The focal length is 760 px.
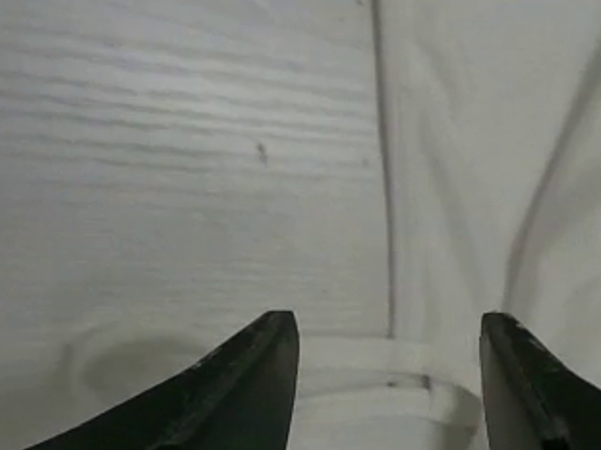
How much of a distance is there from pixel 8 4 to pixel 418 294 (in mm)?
124

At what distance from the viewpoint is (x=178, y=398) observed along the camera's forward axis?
0.101 m

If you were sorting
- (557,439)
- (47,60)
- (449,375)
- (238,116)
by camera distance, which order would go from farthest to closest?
(449,375), (238,116), (47,60), (557,439)

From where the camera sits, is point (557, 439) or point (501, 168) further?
point (501, 168)

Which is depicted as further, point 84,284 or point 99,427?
point 84,284

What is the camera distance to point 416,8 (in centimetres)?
21.3

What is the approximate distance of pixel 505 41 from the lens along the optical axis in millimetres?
230

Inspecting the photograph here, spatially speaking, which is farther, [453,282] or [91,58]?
[453,282]

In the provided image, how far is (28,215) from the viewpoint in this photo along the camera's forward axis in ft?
0.544

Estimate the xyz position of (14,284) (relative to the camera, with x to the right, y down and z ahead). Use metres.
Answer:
(-0.058, 0.013, 0.165)

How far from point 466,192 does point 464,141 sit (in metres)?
0.015

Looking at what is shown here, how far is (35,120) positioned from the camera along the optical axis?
0.547 feet

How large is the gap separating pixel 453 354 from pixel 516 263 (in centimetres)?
3.7

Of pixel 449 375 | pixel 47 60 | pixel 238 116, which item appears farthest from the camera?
pixel 449 375

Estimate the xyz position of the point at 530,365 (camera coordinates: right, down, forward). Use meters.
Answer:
(0.033, 0.020, 0.105)

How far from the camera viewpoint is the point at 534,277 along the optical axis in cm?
23.6

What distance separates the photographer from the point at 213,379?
4.25 inches

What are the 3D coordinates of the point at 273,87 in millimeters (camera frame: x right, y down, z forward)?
(-6, -34, 192)

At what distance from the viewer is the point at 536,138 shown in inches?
9.29

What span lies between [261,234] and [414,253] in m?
0.048

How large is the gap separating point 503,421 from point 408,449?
0.101 m

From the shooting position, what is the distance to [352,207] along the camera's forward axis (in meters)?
0.203

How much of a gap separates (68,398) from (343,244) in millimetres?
76
